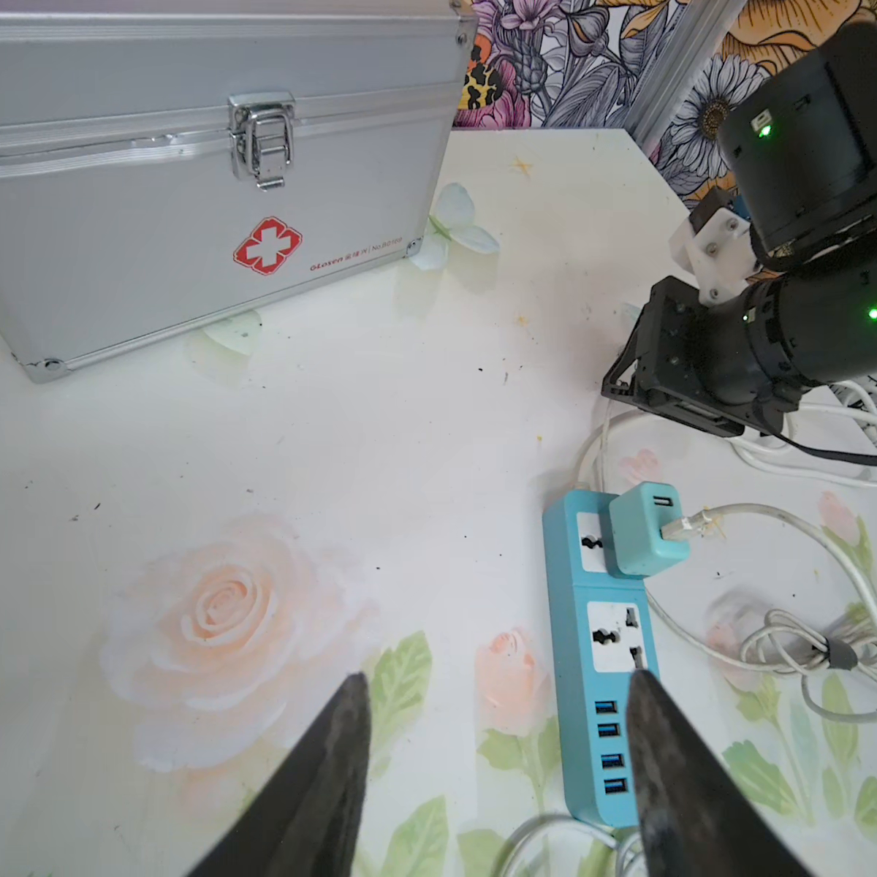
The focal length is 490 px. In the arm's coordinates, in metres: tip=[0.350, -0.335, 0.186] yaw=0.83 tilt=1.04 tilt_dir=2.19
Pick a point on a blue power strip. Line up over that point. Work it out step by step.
Blue power strip: at (600, 619)
Where the gripper would land: (377, 721)
Offset right in the image ≈ 0.113 m
Offset up in the image ≈ 0.048 m
Image right, in the arm's axes = (cos(yaw), sin(yaw)) = (cos(0.83), sin(0.83)) = (0.675, 0.738)
Image up, in the arm's axes = (-sin(yaw), cos(yaw)) = (-0.738, 0.675)
Move = offset right × image right + offset up × image up = 0.113 × (0.675, 0.738) + 0.048 × (-0.738, 0.675) = (0.041, 0.116) m
Target = tip + move = (0.350, -0.335) + (0.041, 0.116) = (0.391, -0.219) m
Length of the move = √(0.041² + 0.116²) = 0.123 m
Lined up before moving (within 0.02 m)? 0.123 ≥ 0.02, so no
